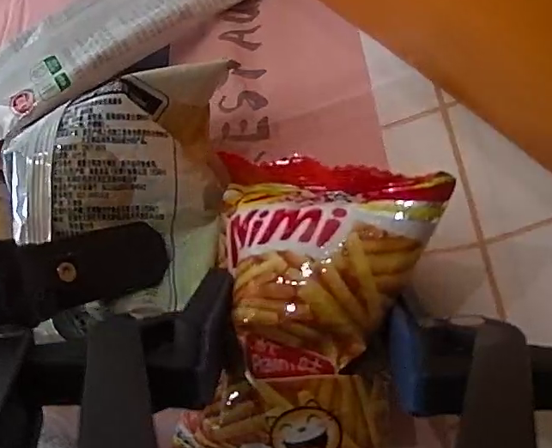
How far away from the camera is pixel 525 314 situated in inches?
6.22

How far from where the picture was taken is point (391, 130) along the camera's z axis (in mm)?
202

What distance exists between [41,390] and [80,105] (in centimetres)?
11.9

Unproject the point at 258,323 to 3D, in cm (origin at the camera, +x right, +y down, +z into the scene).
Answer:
(-0.3, 1.9, 12.4)

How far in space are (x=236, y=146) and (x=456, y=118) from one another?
0.08 m

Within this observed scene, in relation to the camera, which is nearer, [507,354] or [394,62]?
[507,354]

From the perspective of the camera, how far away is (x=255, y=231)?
0.433 ft

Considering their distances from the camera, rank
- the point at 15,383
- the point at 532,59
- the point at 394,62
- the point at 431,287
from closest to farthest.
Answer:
the point at 15,383 → the point at 532,59 → the point at 431,287 → the point at 394,62

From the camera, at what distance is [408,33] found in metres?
0.18

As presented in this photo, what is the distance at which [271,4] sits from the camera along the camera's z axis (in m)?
0.25

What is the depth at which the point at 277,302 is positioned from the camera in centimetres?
12.5

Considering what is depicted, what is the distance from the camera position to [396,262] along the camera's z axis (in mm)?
125

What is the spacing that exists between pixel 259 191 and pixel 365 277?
0.104 feet

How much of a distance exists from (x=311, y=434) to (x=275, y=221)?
4.3 centimetres

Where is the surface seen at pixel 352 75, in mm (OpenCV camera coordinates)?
(27, -52, 220)

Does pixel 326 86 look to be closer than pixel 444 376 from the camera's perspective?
No

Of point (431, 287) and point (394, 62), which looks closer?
point (431, 287)

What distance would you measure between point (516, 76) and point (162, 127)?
103 mm

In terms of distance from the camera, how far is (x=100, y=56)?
0.808ft

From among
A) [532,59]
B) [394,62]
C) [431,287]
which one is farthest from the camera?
[394,62]

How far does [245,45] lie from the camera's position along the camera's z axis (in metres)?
0.25

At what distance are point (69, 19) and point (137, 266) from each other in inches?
5.91

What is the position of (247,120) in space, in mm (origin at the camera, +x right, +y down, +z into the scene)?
(-10, -37, 228)
